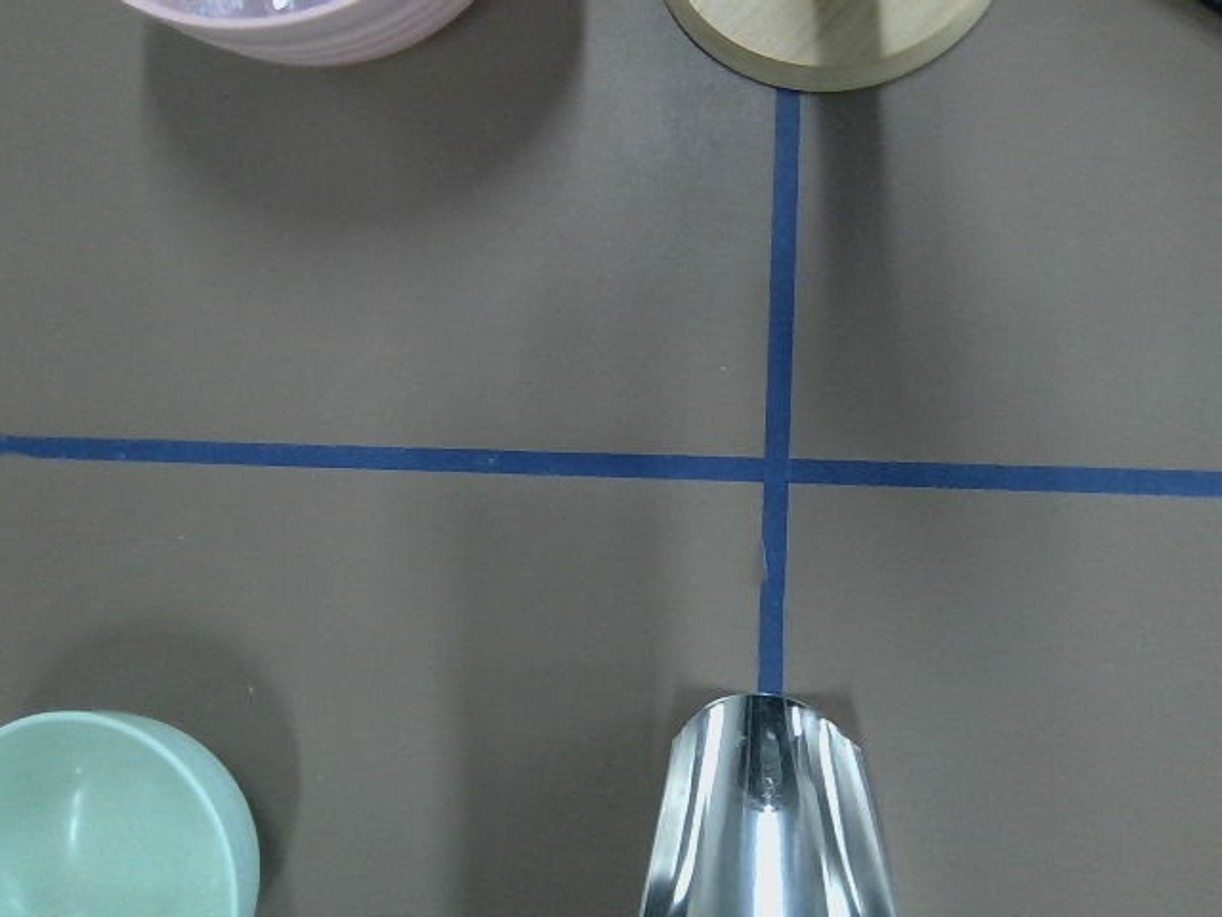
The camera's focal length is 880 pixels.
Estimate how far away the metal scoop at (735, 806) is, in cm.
33.9
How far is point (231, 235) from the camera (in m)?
0.398
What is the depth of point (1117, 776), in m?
0.341
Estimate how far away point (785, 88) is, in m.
0.370
